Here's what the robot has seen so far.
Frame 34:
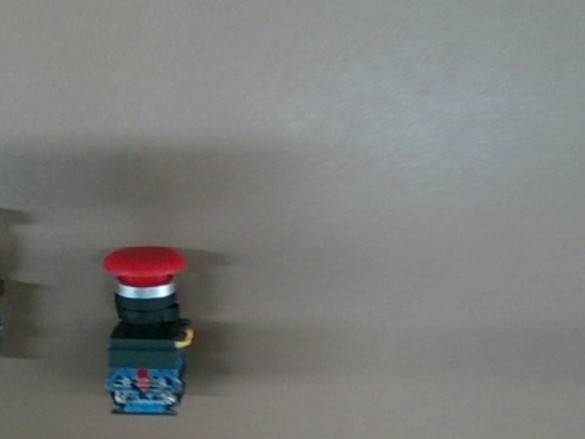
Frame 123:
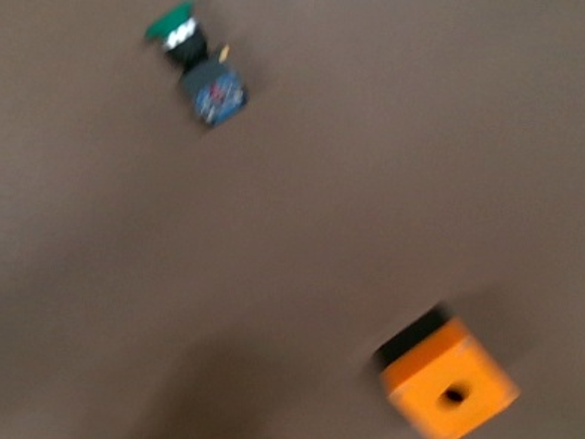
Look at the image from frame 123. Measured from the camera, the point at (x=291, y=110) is 17.4 inches away.
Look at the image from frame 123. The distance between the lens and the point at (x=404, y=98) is 17.6 inches.
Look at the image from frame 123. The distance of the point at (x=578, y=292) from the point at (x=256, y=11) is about 14.2 inches.
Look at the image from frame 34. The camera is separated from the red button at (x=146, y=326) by 10.7 inches.
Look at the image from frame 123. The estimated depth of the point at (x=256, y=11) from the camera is 16.4 inches.
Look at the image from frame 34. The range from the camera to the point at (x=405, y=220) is 11.5 inches.
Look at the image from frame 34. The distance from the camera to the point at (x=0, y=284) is 11.4 inches.
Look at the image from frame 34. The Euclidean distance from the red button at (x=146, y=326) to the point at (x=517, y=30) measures 8.8 inches.
